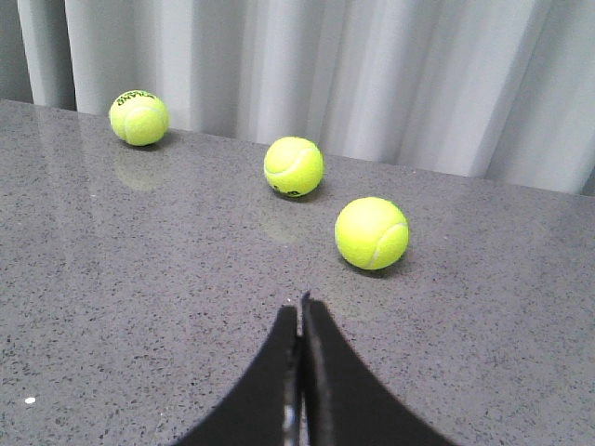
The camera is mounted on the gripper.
| pixel (497, 383) camera depth | 0.336 metres |
| pixel (141, 322) z-depth | 0.339 metres |
| point-to-point distance pixel (82, 212)–pixel (348, 149) | 0.364 metres |
| pixel (136, 136) distance from viewpoint | 0.553 metres |
| pixel (48, 273) to pixel (136, 136) straight line | 0.232 metres |
| pixel (182, 362) distance from lens | 0.314 metres |
